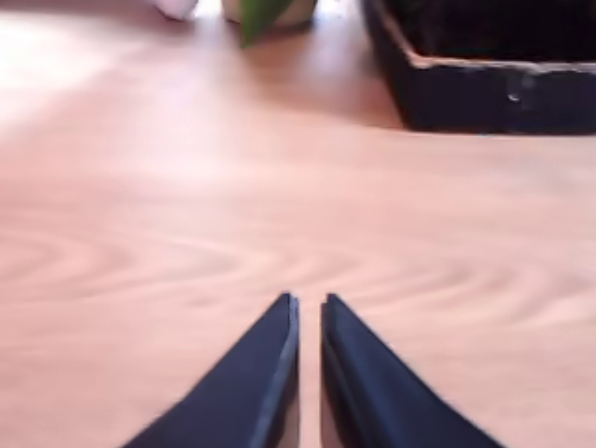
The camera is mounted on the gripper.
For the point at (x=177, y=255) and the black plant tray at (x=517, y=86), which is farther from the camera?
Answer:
black plant tray at (x=517, y=86)
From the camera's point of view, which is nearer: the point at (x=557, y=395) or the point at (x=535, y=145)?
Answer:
point at (x=557, y=395)
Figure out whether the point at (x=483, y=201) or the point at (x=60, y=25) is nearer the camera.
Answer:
point at (x=483, y=201)
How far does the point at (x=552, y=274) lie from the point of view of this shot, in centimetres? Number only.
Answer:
33.8
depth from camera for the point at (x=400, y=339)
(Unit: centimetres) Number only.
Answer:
30.4
